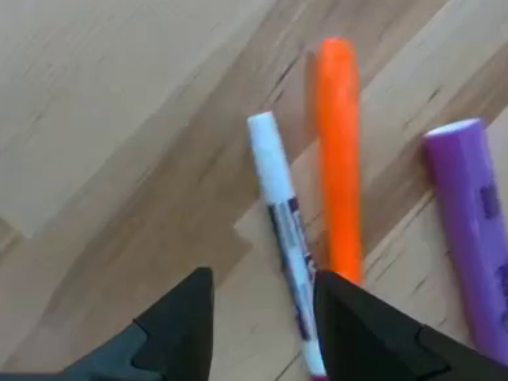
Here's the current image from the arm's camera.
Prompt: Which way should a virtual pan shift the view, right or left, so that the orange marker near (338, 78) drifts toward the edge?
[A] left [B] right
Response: A

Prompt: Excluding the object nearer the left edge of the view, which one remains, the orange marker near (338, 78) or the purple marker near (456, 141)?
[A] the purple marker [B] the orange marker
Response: A

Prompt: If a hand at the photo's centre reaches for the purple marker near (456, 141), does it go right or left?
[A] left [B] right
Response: B

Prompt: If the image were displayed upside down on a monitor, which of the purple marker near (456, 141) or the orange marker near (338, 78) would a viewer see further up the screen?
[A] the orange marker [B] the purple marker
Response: B

